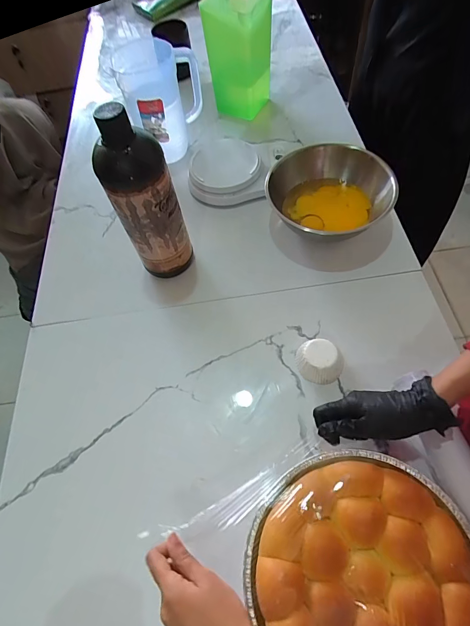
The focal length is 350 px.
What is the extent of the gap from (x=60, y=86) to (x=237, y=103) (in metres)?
0.890

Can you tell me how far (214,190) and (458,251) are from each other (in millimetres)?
1305

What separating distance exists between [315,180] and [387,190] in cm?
15.9

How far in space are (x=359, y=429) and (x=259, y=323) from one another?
19.6cm

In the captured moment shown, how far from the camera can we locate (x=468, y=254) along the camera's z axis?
1.487 m

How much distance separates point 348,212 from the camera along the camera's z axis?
0.579 metres

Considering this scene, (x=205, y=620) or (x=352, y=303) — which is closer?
(x=205, y=620)

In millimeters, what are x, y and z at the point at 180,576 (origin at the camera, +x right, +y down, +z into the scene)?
(-48, 234, 313)

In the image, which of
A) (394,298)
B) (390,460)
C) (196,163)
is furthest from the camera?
(196,163)

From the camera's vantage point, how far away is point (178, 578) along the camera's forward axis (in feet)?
1.020

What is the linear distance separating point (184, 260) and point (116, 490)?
32.1 cm

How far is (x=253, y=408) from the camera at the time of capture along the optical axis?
0.450 meters

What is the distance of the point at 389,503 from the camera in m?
0.351

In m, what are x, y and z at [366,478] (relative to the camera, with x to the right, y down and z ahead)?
(0.135, 0.171, 0.362)

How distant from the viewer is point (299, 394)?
0.455 m

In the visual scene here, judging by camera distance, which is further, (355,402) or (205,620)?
(355,402)

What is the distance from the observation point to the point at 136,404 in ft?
1.560

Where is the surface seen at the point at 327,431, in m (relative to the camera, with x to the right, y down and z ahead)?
(0.101, 0.130, 0.386)

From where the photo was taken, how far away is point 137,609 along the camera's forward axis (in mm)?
365

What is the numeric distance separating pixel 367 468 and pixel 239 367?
7.61 inches

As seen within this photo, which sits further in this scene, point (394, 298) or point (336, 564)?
point (394, 298)

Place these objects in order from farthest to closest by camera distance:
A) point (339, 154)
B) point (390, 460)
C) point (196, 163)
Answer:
point (196, 163) > point (339, 154) > point (390, 460)

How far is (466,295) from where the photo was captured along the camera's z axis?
1570mm
